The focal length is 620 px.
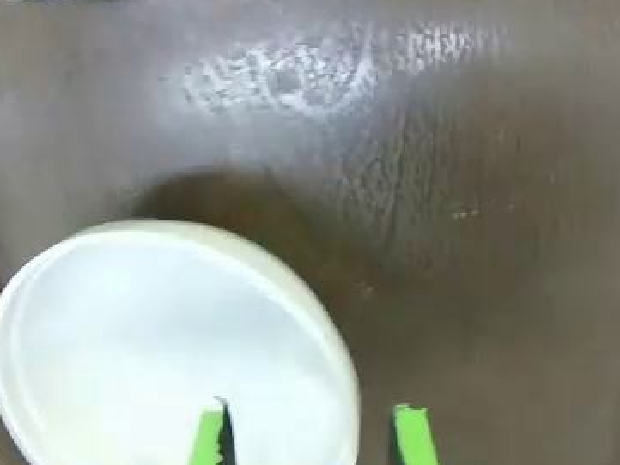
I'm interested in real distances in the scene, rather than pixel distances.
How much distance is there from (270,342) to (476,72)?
110mm

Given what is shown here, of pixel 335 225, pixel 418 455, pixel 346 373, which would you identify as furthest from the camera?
pixel 335 225

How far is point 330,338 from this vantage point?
15.7 cm

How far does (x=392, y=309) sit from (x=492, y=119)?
0.071 m

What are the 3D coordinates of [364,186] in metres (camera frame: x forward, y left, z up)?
(0.191, -0.017, 0.014)

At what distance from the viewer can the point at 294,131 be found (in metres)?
0.188

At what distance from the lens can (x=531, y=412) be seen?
0.212 m

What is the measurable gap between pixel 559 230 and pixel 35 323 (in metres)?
0.168

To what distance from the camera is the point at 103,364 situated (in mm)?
206

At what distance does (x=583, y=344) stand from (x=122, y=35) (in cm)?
18.4

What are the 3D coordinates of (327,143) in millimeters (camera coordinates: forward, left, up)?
(188, -5, 27)

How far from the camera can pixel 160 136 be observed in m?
0.195

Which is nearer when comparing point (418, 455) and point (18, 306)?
point (418, 455)

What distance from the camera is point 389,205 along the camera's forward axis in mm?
192

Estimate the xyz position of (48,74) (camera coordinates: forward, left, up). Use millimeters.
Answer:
(193, 87, 54)

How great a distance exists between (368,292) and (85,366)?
10.0 cm

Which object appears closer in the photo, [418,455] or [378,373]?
[418,455]

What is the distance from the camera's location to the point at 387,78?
17.8 centimetres

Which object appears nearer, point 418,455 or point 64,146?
point 418,455

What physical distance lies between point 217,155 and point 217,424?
89mm

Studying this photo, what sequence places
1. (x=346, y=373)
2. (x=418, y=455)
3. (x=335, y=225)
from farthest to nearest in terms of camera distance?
(x=335, y=225), (x=346, y=373), (x=418, y=455)

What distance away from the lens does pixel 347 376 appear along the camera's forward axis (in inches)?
6.28

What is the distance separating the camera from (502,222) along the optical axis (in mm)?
189
